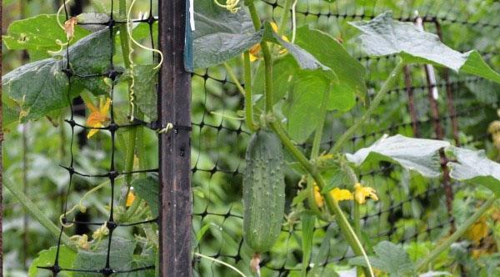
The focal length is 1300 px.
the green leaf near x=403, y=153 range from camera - 1.45 meters.
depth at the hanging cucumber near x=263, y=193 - 1.36 meters.
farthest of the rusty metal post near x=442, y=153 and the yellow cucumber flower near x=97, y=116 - The rusty metal post.
